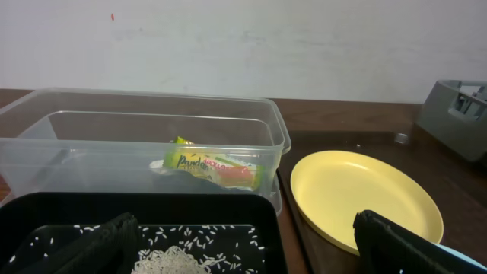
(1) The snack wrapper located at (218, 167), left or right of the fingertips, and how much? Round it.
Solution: left: 3 centimeters
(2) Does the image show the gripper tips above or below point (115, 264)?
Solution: above
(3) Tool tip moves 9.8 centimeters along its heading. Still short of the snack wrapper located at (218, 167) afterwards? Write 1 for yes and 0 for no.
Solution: 1
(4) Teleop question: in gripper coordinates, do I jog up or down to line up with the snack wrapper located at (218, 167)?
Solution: down
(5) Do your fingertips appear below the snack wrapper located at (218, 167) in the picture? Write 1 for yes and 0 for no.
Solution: 1
